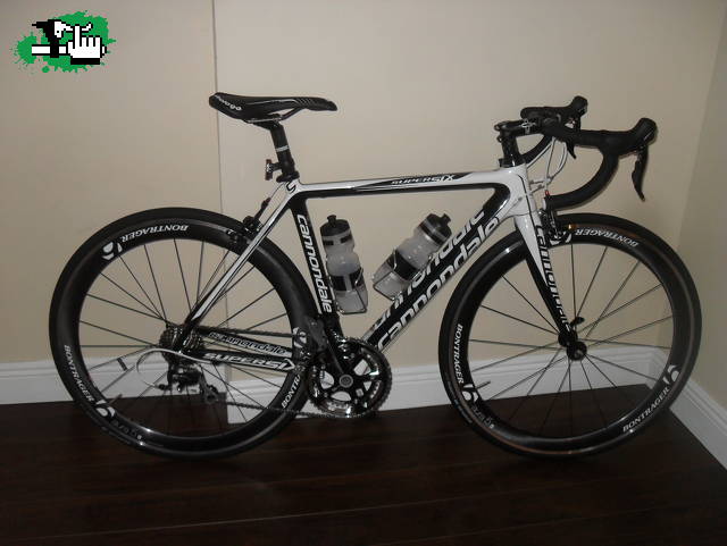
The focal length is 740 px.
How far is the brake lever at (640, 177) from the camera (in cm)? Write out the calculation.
Endpoints: (644, 147), (640, 199)
Real span ≈ 10.9 cm
Span in pixels = √((644 - 640)² + (199 - 147)²) = 52 px
Distance from the camera = focal length × real span / span in pixels = 740 × 10.9 / 52 = 155.1 cm
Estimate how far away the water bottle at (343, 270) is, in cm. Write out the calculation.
Endpoints: (329, 215), (357, 314)
Real span ≈ 24.8 cm
Span in pixels = √((357 - 329)² + (314 - 215)²) = 103 px
Distance from the camera = focal length × real span / span in pixels = 740 × 24.8 / 103 = 178.2 cm
